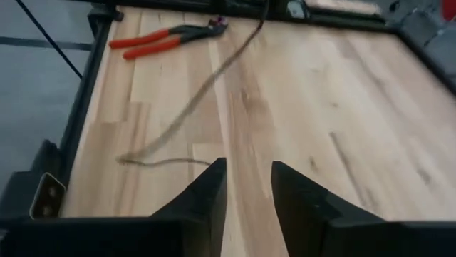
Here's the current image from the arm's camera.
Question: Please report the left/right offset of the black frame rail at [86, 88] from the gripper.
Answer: left 22.1 centimetres

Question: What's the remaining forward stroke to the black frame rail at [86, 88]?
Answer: 24.1 centimetres

